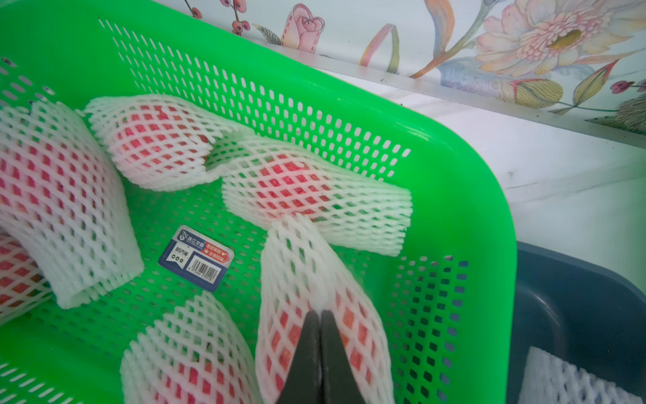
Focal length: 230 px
Length of the barcode sticker at (196,257) in meters? Leave out the unit. 0.054
Tell me the distance from the viewpoint to the barcode sticker at (196,257). (in meters) Leave out the unit. 0.190
